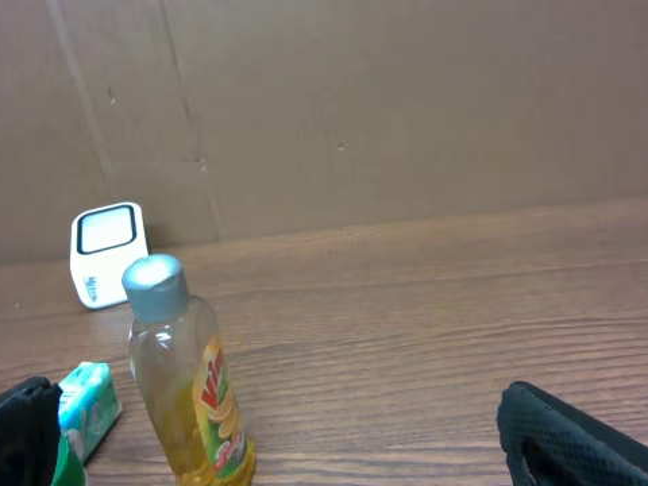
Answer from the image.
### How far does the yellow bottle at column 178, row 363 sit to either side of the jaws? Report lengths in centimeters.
For the yellow bottle at column 178, row 363: 5.9 centimeters left.

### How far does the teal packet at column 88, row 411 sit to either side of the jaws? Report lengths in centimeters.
For the teal packet at column 88, row 411: 15.0 centimeters left.

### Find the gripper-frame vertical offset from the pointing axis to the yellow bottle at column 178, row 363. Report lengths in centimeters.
Go 8.3 centimeters down.

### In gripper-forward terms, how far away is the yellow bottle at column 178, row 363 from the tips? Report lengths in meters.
0.110 meters forward.

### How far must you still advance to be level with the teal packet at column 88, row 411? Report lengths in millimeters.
167 millimeters or so.

